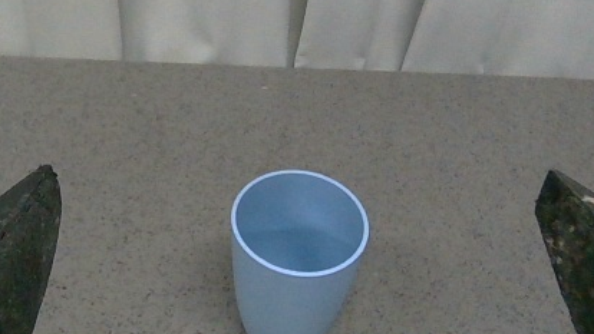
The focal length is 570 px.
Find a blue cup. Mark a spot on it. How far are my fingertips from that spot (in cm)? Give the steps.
Where the fingertips would meet: pixel (292, 203), depth ≈ 10.2 cm
Blue cup: pixel (299, 281), depth ≈ 29.9 cm
Ahead = object depth - fingertip depth = 29.9 - 10.2 = 19.7 cm
Right of the fingertips ≈ 2.1 cm
Down from the fingertips ≈ 8.2 cm
Straight-line distance = √(ahead² + right² + down²) = √(19.7² + 2.1² + 8.2²) = 21.4 cm
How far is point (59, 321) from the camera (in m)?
0.378
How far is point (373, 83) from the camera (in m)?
0.646
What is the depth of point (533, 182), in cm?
52.5
